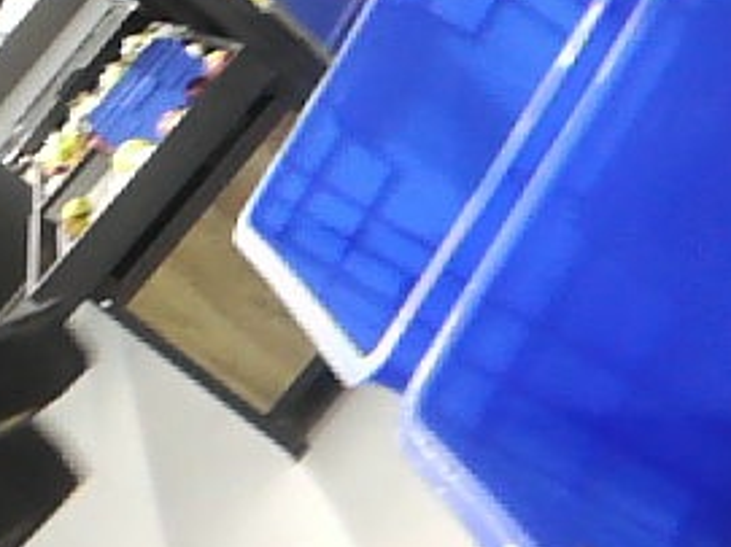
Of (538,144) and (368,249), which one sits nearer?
(538,144)

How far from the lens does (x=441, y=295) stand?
1.944 ft

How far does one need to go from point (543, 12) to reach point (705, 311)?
48.8 cm

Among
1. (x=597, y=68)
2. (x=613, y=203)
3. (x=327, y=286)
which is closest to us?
(x=613, y=203)

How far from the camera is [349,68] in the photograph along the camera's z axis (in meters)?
0.980

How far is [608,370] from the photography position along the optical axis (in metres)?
0.554

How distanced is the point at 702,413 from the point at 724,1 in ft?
0.562

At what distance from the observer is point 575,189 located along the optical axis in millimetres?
536

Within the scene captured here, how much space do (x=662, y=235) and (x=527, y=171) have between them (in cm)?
7.0

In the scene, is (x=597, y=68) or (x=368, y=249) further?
(x=368, y=249)

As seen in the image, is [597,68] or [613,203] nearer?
[613,203]

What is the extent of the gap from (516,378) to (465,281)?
0.212ft

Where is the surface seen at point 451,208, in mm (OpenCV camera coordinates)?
(66, -49, 1016)

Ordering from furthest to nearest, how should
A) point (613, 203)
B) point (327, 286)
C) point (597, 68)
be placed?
point (327, 286) → point (597, 68) → point (613, 203)

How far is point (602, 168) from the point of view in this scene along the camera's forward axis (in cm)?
53.7

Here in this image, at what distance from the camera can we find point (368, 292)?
99.0 centimetres

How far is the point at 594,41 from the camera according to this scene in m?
0.584

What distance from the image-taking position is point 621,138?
21.12 inches

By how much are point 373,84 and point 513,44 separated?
110 millimetres

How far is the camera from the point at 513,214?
21.15 inches

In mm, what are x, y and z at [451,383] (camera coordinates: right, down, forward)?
(35, 45, 537)

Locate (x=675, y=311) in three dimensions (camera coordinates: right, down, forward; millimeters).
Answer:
(130, 16, 557)

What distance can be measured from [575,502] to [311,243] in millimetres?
475
